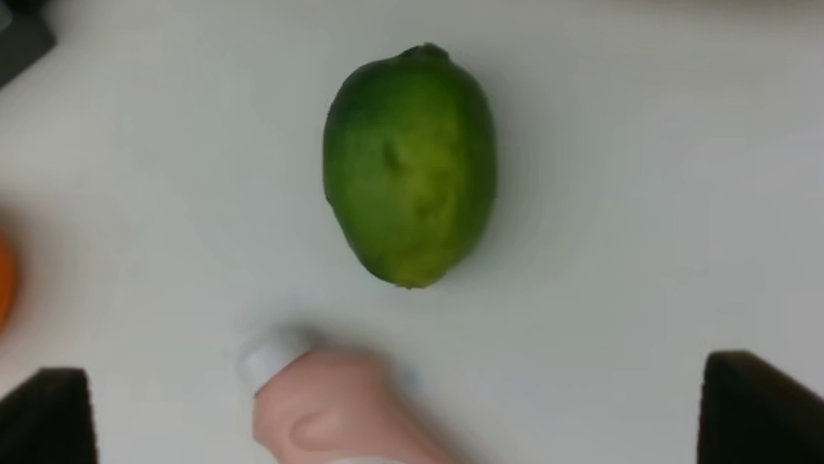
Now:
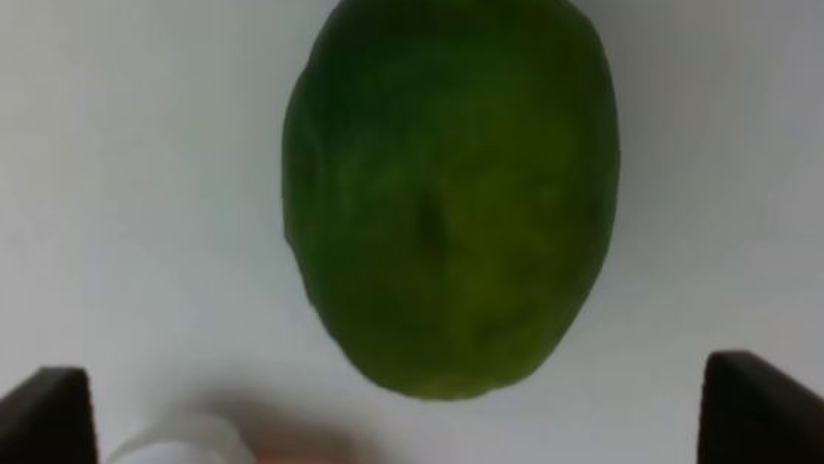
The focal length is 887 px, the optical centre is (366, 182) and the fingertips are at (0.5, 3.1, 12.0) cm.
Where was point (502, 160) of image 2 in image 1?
[422, 121]
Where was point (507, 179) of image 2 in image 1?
[424, 130]
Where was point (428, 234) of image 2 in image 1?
[387, 157]
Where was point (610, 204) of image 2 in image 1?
[489, 163]
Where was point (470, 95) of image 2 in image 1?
[406, 93]
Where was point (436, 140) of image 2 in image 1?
[389, 113]
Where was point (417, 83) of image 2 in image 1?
[379, 88]
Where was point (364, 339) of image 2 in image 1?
[363, 230]
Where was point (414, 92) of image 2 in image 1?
[378, 92]
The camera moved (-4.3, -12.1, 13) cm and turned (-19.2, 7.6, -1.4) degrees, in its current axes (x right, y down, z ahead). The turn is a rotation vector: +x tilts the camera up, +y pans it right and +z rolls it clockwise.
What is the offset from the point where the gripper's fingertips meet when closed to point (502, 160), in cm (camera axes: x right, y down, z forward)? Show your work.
In image 1: (422, 121)
Lens distortion: small
Corrected for the turn = (422, 121) rotated by (19.2, -7.6, 1.4) degrees = (308, -197)
Disparity in y = -197 - 160 = -357 px
Pixels from centre = -197 - 182 = -379 px
Depth = (focal length * move down - pixels from centre * move ahead) / disparity = (887 * (-12.1) - (-379) * 13) / (-357) = (-10732.7 - (-4927)) / (-357) = -5805.7 / (-357) = 16.3 cm
Right of the camera = (x - centre x) * depth / focal length = (502 - 366) * 16.3 / 887 = 2.5 cm
Down from the camera = (y - centre y) * depth / focal length = (160 - 182) * 16.3 / 887 = -0.4 cm
From the fingertips = (right, down, depth) - fingertips = (2.5, -0.4, 16.3) - (0.5, 3.1, 12.0) = (2.0, -3.5, 4.3) cm
Would closing now pinch that exact spot? no
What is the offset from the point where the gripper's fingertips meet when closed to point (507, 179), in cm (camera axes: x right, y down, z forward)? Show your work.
In image 1: (424, 130)
Lens distortion: small
Corrected for the turn = (424, 130) rotated by (19.2, -7.6, 1.4) degrees = (310, -187)
Disparity in y = -187 - 179 = -366 px
Pixels from centre = -187 - 182 = -369 px
Depth = (focal length * move down - pixels from centre * move ahead) / disparity = (887 * (-12.1) - (-369) * 13) / (-366) = (-10732.7 - (-4797)) / (-366) = -5935.7 / (-366) = 16.2 cm
Right of the camera = (x - centre x) * depth / focal length = (507 - 366) * 16.2 / 887 = 2.6 cm
Down from the camera = (y - centre y) * depth / focal length = (179 - 182) * 16.2 / 887 = -0.1 cm
From the fingertips = (right, down, depth) - fingertips = (2.6, -0.1, 16.2) - (0.5, 3.1, 12.0) = (2.1, -3.2, 4.2) cm
Would closing now pinch that exact spot? no
